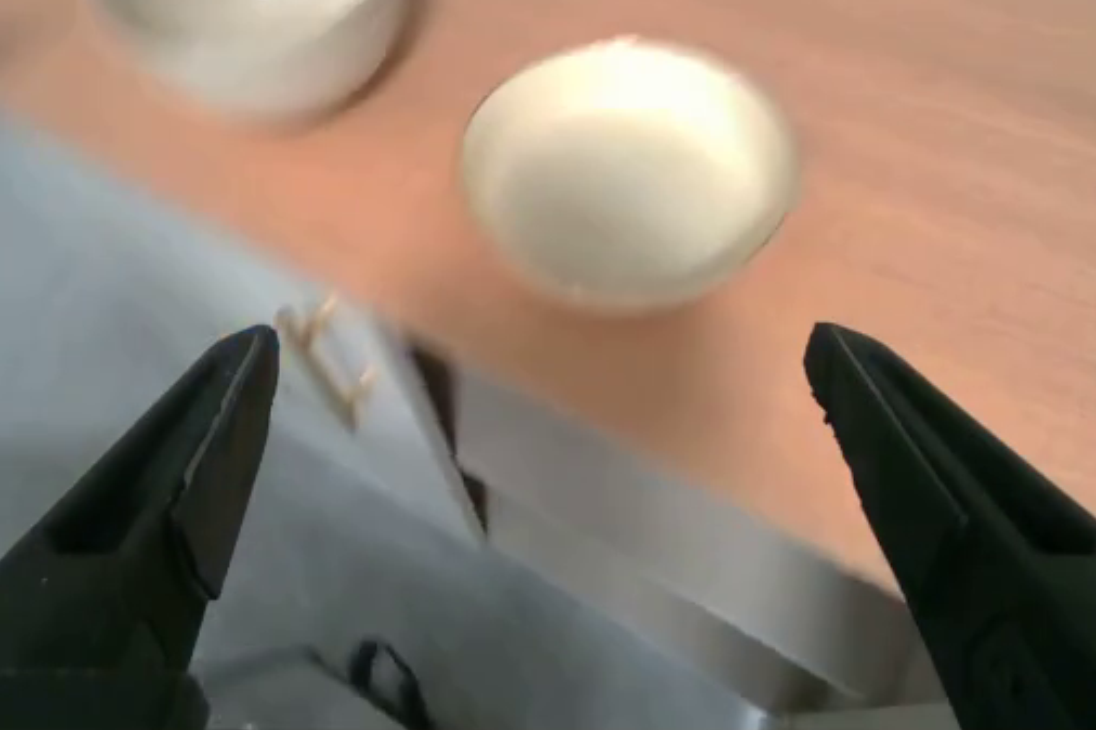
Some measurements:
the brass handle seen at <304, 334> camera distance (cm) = 44
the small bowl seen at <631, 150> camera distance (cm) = 34
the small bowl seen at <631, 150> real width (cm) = 14
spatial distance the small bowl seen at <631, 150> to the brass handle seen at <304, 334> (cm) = 23
